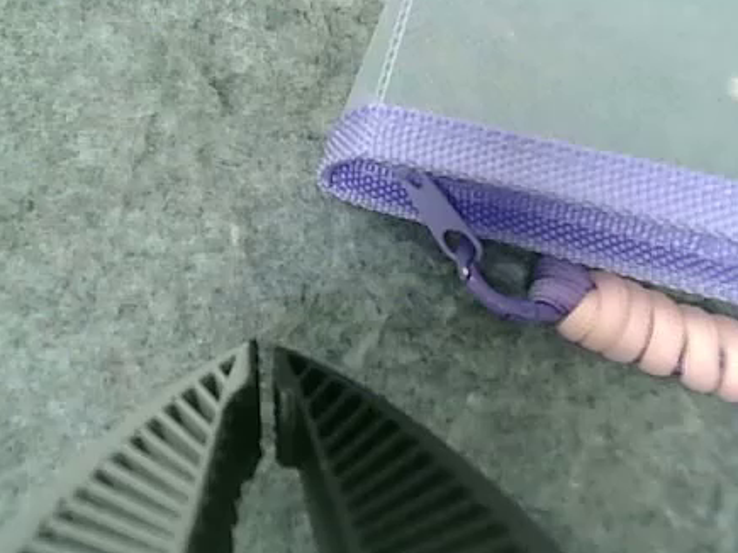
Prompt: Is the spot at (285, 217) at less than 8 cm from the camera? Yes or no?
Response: no

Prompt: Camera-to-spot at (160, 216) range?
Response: 15 cm

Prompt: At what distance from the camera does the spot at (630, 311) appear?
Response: 15 cm

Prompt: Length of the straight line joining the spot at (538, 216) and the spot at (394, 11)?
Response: 6 cm

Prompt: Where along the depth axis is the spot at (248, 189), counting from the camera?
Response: 15 cm

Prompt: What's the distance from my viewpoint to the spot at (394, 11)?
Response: 17 cm

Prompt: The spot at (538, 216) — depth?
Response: 15 cm

